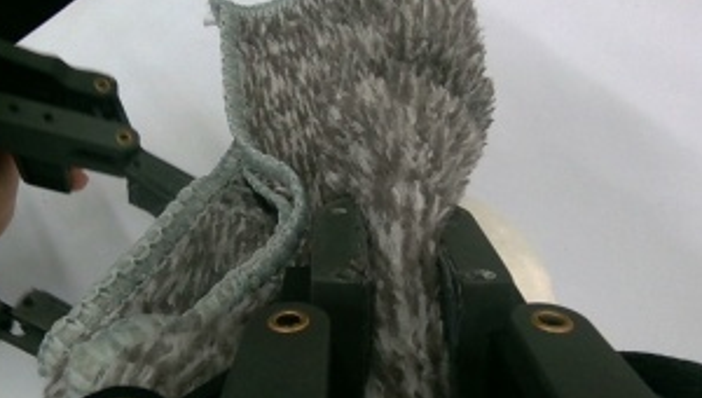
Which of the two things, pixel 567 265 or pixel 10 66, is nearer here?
pixel 10 66

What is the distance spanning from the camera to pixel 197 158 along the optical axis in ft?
0.93

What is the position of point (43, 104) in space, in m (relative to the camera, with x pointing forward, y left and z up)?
(0.168, 0.102, 0.031)

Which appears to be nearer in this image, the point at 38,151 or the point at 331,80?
the point at 331,80

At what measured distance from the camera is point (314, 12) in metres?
0.16

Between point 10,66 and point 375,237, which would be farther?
point 10,66

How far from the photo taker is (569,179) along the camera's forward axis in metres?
0.22

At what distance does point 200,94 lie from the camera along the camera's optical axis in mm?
302

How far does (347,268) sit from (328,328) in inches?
0.50

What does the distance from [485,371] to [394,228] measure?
0.03 m

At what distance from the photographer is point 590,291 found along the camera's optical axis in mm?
203

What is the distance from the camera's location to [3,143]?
166 mm

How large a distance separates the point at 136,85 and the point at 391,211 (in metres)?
0.27

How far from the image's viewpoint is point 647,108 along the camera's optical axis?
228 millimetres

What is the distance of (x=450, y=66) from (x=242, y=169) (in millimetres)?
63

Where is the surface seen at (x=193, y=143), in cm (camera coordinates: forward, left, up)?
(28.9, 8.9, 3.1)

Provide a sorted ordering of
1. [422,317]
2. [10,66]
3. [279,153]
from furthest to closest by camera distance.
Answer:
1. [10,66]
2. [279,153]
3. [422,317]

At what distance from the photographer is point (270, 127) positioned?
5.24 inches

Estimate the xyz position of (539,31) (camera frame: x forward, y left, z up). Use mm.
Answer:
(259, -95, 85)

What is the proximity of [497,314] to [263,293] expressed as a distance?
0.147 ft

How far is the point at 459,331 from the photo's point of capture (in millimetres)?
77

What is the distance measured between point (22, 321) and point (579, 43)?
0.26 meters

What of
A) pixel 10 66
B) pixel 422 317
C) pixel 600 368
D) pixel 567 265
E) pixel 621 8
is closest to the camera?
pixel 600 368
